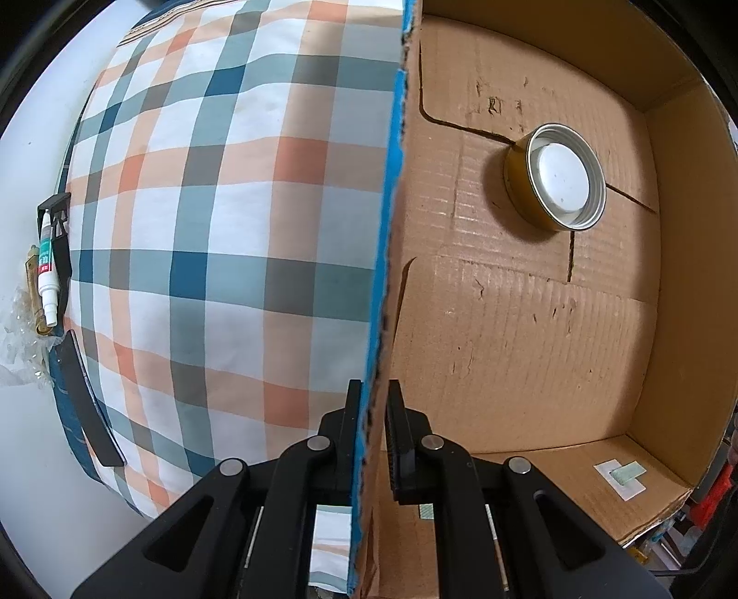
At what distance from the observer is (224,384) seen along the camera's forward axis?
0.163 m

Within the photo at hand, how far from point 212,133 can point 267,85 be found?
0.161ft

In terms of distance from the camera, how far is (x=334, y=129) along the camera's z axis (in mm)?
141

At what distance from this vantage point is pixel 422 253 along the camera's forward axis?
0.490 feet

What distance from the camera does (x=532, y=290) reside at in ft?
0.495

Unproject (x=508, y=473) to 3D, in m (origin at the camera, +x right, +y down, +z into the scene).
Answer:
(0.037, 0.044, 0.061)

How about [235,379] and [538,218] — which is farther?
[235,379]

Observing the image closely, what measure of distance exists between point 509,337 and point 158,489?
0.343 metres

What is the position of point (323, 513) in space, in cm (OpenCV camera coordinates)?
(-3.7, 15.3, 17.4)

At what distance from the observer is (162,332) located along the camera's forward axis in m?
0.158

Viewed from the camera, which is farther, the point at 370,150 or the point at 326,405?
the point at 326,405

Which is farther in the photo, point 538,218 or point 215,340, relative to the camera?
point 215,340

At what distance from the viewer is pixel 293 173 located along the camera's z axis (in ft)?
0.475

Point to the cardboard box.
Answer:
[508, 323]

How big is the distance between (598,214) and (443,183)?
0.100m

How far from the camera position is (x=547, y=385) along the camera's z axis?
0.521 feet

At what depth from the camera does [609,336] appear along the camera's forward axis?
153 mm

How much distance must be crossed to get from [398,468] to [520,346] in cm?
12.2
